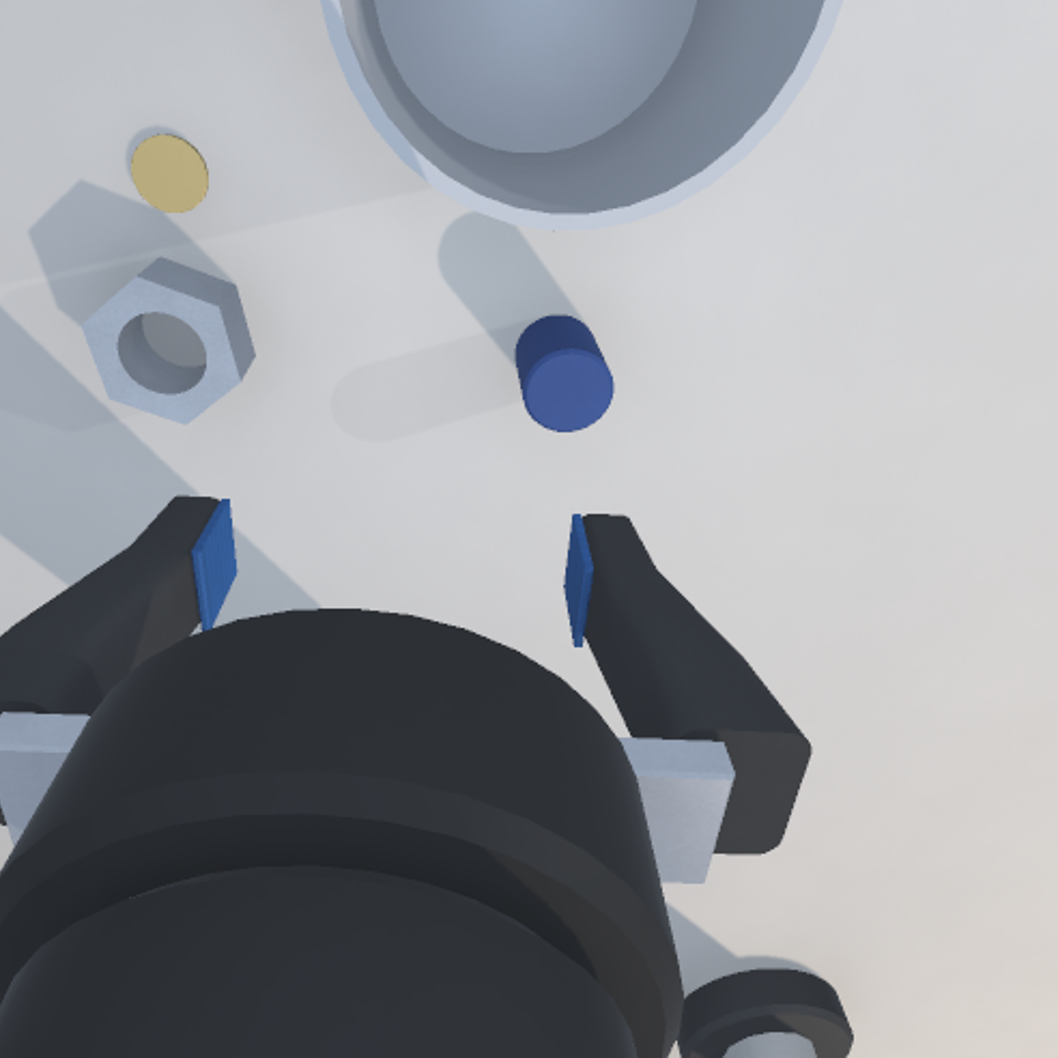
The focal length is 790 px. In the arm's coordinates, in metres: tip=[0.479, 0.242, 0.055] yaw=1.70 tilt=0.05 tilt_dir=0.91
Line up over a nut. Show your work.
Nut: at (149, 370)
Where the gripper would land: (417, 355)
Offset right in the image ≈ -0.078 m
Offset up in the image ≈ -0.003 m
Image right, in the arm's axes = (cos(yaw), sin(yaw)) = (cos(1.70), sin(1.70)) = (-0.129, 0.992)
Image up, in the arm's axes = (-sin(yaw), cos(yaw)) = (-0.992, -0.129)
Move = offset right · image right + offset up · image up = -0.078 · (-0.129, 0.992) + (-0.003) · (-0.992, -0.129) = (0.013, -0.077) m
Target = tip + move = (0.479, 0.242) + (0.013, -0.077) = (0.492, 0.165) m
Distance to move = √(0.013² + (-0.077)²) = 0.078 m
Lined up to begin with (within 0.02 m)? 0.078 ≥ 0.02, so no
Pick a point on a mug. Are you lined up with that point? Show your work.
Mug: at (581, 16)
Where the gripper would land: (417, 355)
Offset right in the image ≈ 0.039 m
Offset up in the image ≈ 0.093 m
Image right, in the arm's axes = (cos(yaw), sin(yaw)) = (cos(1.70), sin(1.70)) = (-0.129, 0.992)
Image up, in the arm's axes = (-sin(yaw), cos(yaw)) = (-0.992, -0.129)
Move = offset right · image right + offset up · image up = 0.039 · (-0.129, 0.992) + 0.093 · (-0.992, -0.129) = (-0.097, 0.027) m
Target = tip + move = (0.479, 0.242) + (-0.097, 0.027) = (0.382, 0.269) m
Distance to move = √((-0.097)² + 0.027²) = 0.101 m
Lined up (within 0.02 m)? 0.101 ≥ 0.02, so no
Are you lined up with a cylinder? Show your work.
Cylinder: at (562, 375)
Where the gripper would land: (417, 355)
Offset right in the image ≈ 0.039 m
Offset up in the image ≈ 0.008 m, ignoring height (the point only appears below the landing spot because of the viewpoint)
Image right, in the arm's axes = (cos(yaw), sin(yaw)) = (cos(1.70), sin(1.70)) = (-0.129, 0.992)
Image up, in the arm's axes = (-sin(yaw), cos(yaw)) = (-0.992, -0.129)
Move = offset right · image right + offset up · image up = 0.039 · (-0.129, 0.992) + 0.008 · (-0.992, -0.129) = (-0.013, 0.038) m
Target = tip + move = (0.479, 0.242) + (-0.013, 0.038) = (0.466, 0.280) m
Distance to move = √((-0.013)² + 0.038²) = 0.040 m
Lined up (within 0.02 m)? 0.040 ≥ 0.02, so no
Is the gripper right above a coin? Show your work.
Coin: at (170, 173)
Where the gripper would land: (417, 355)
Offset right in the image ≈ -0.067 m
Offset up in the image ≈ 0.051 m
Image right, in the arm's axes = (cos(yaw), sin(yaw)) = (cos(1.70), sin(1.70)) = (-0.129, 0.992)
Image up, in the arm's axes = (-sin(yaw), cos(yaw)) = (-0.992, -0.129)
Move = offset right · image right + offset up · image up = -0.067 · (-0.129, 0.992) + 0.051 · (-0.992, -0.129) = (-0.042, -0.073) m
Target = tip + move = (0.479, 0.242) + (-0.042, -0.073) = (0.437, 0.169) m
Distance to move = √((-0.042)² + (-0.073)²) = 0.084 m
Lined up (within 0.02 m)? 0.084 ≥ 0.02, so no
